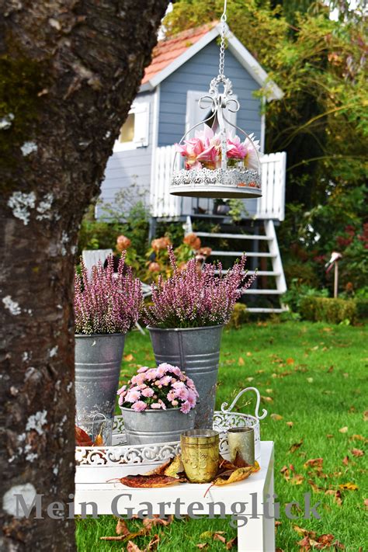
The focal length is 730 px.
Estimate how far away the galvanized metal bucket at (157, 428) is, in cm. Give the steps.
Edges: (123, 425), (194, 426)
Physical size ≈ 26.5 cm
Size in pixels = √((194 - 123)² + (426 - 425)²) = 71 px
Depth = focal length × physical size / size in pixels = 730 × 26.5 / 71 = 272.5 cm
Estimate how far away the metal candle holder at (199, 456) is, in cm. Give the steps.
Edges: (199, 429), (199, 483)
Physical size ≈ 18.7 cm
Size in pixels = 483 - 429 = 54 px
Depth = focal length × physical size / size in pixels = 730 × 18.7 / 54 = 252.8 cm
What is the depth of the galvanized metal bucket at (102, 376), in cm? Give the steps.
Edges: (106, 334), (106, 417)
Physical size ≈ 35.0 cm
Size in pixels = 417 - 334 = 83 px
Depth = focal length × physical size / size in pixels = 730 × 35.0 / 83 = 307.8 cm
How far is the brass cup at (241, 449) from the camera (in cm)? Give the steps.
Edges: (241, 427), (241, 467)
Physical size ≈ 14.6 cm
Size in pixels = 467 - 427 = 40 px
Depth = focal length × physical size / size in pixels = 730 × 14.6 / 40 = 266.4 cm
